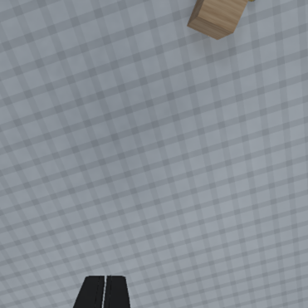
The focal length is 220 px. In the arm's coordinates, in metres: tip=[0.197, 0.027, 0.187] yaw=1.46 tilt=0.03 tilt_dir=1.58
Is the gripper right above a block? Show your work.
Block: at (217, 16)
Where the gripper would land: (115, 174)
Gap right in the image ≈ 0.073 m
Gap up in the image ≈ 0.128 m
Image right, in the arm's axes = (cos(yaw), sin(yaw)) = (cos(1.46), sin(1.46)) = (0.111, 0.994)
Image up, in the arm's axes = (-sin(yaw), cos(yaw)) = (-0.994, 0.111)
Move = gap right × image right + gap up × image up = 0.073 × (0.111, 0.994) + 0.128 × (-0.994, 0.111) = (-0.119, 0.087) m
Target = tip + move = (0.197, 0.027) + (-0.119, 0.087) = (0.078, 0.114) m
Length of the move = √((-0.119)² + 0.087²) = 0.147 m
Lined up (within 0.02 m)? 0.147 ≥ 0.02, so no
